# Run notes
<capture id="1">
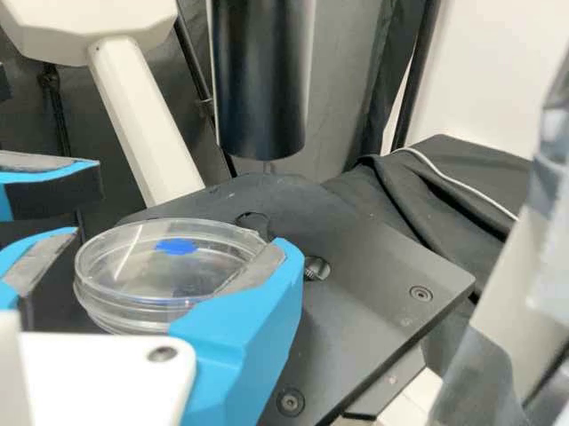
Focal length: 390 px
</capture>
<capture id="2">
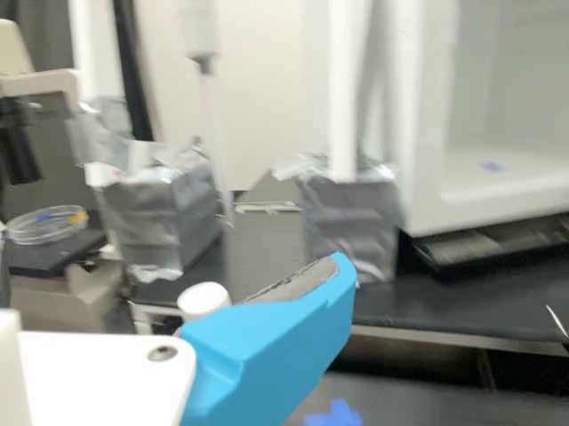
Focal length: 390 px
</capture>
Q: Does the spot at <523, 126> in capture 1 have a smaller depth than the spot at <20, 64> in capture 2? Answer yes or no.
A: No.
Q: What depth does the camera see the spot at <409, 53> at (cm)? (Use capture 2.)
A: 33.7
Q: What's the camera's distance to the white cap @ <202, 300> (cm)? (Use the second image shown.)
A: 32.4
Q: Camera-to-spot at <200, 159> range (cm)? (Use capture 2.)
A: 49.6
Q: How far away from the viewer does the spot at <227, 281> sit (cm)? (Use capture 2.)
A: 44.5
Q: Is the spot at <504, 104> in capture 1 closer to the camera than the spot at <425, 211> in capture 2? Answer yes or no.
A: No.
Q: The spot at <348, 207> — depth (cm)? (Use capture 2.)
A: 37.4
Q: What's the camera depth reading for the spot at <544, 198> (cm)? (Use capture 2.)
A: 42.2
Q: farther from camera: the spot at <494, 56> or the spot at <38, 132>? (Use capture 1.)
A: spot at <494, 56>
